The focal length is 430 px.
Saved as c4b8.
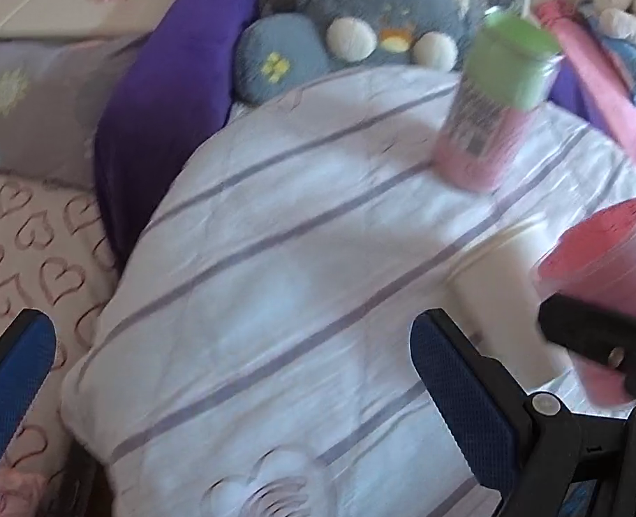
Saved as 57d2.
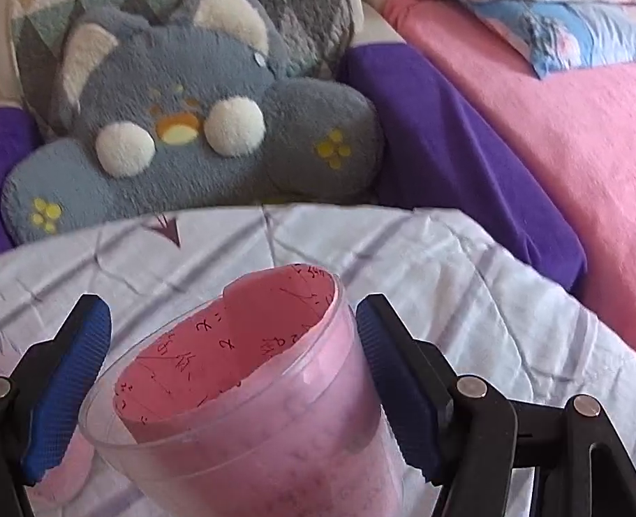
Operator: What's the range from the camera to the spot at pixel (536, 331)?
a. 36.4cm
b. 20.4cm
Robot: b.
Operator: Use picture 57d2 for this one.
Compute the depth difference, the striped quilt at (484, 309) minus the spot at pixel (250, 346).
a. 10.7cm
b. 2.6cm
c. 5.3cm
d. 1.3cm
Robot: a.
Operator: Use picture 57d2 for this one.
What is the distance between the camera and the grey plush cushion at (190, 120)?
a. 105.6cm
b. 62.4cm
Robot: b.
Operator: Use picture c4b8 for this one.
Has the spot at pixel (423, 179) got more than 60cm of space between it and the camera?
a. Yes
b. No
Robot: b.
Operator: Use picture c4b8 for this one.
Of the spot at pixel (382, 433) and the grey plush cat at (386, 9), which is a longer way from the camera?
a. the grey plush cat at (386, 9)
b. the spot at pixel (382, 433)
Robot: a.
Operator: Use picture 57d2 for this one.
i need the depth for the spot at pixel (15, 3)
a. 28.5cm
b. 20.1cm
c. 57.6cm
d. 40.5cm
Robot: c.
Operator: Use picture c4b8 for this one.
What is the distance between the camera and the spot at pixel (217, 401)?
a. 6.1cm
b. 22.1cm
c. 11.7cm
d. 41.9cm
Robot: b.
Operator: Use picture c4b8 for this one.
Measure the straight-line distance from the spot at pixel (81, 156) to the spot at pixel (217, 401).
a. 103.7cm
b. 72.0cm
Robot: b.
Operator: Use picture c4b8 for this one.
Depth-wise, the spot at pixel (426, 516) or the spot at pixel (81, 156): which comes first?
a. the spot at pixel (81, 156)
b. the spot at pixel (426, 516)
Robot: b.
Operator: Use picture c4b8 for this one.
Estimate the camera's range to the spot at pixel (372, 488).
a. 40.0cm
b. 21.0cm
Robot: b.
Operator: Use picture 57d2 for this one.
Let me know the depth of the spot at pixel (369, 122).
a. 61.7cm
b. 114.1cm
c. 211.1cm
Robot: a.
